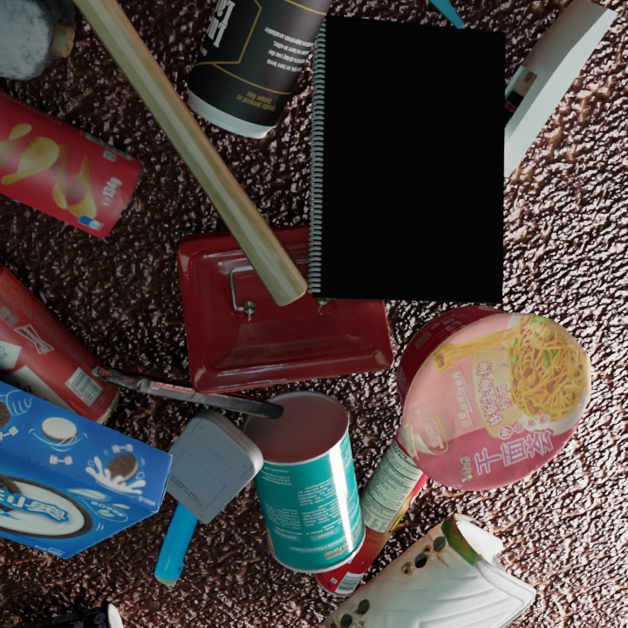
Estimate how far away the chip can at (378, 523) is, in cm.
83.6
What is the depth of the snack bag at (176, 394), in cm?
68.7
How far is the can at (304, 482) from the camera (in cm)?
76.6
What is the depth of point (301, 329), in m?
0.595
